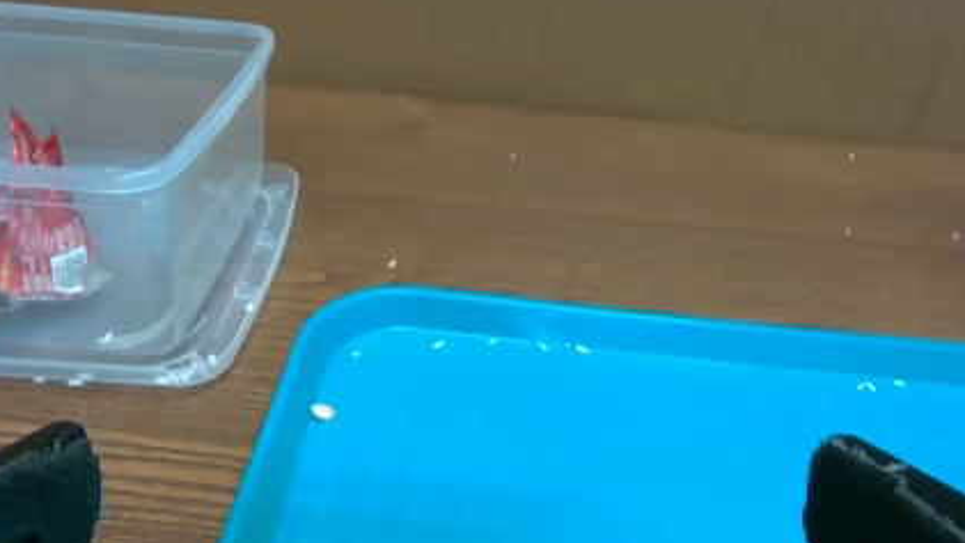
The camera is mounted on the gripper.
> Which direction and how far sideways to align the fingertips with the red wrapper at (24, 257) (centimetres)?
Left 17.3 centimetres
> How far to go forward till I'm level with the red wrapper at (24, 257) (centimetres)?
18.3 centimetres
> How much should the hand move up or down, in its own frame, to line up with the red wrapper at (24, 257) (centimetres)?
Down 7.7 centimetres
